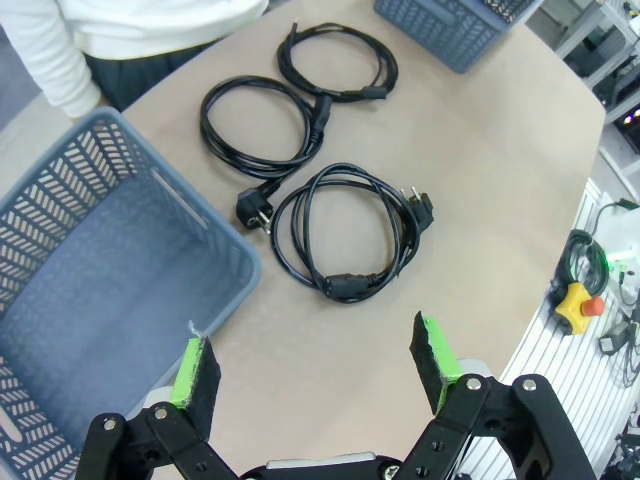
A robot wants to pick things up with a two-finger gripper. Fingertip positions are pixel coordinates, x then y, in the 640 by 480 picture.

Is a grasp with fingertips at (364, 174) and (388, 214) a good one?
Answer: No

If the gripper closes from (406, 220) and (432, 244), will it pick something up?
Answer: No

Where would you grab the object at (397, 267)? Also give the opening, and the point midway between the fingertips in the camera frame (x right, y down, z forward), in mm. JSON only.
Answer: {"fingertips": [[380, 249], [408, 274]], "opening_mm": 44, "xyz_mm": [85, 19, 419]}

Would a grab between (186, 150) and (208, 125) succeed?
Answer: No

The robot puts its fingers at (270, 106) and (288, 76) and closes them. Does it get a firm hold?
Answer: No

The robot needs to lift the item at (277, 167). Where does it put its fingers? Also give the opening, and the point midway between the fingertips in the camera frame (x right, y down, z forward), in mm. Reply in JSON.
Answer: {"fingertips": [[238, 182], [259, 154]], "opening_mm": 44, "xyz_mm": [-86, -91, 414]}

